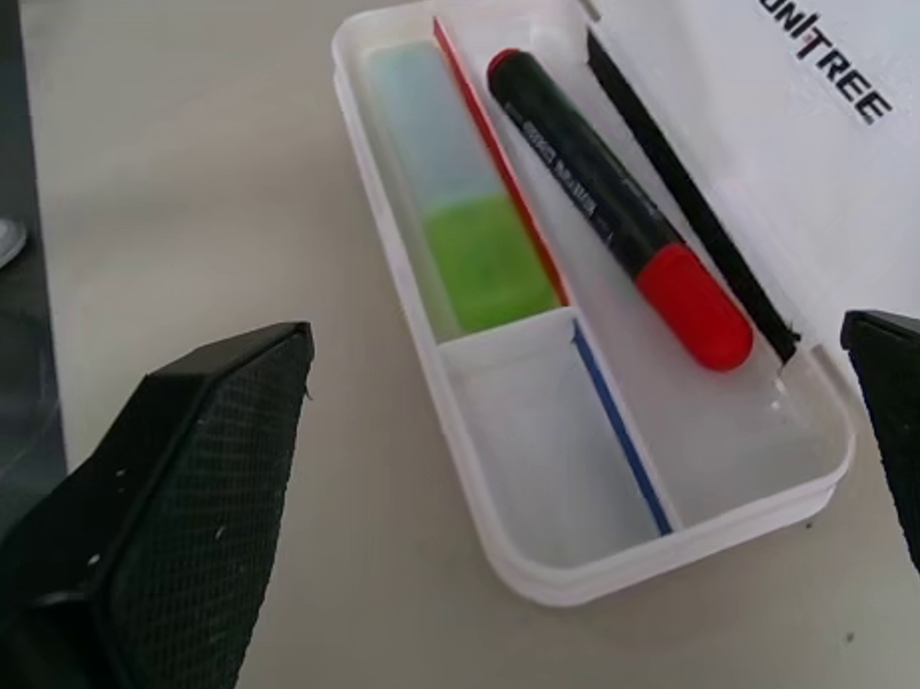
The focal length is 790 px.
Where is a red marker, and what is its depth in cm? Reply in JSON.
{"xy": [602, 190], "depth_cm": 22.3}
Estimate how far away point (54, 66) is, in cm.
27.9
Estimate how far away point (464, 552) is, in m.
0.177
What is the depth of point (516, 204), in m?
0.221
